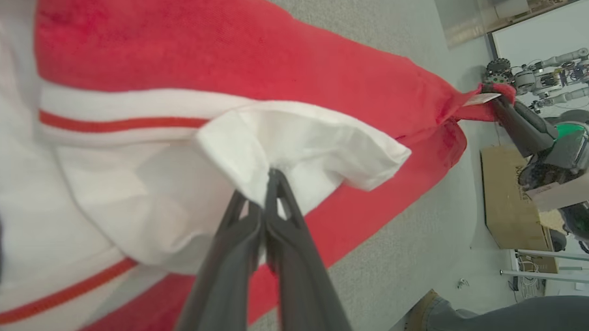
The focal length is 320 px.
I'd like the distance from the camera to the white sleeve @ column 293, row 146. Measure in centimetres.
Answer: about 12 centimetres
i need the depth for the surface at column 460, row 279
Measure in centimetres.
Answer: about 162 centimetres
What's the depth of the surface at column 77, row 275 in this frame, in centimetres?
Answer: about 8 centimetres
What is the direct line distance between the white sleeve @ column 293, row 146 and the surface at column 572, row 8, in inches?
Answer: about 159 inches
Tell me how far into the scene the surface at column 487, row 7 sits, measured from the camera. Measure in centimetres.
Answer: about 352 centimetres
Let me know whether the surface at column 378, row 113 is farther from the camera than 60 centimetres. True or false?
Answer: false
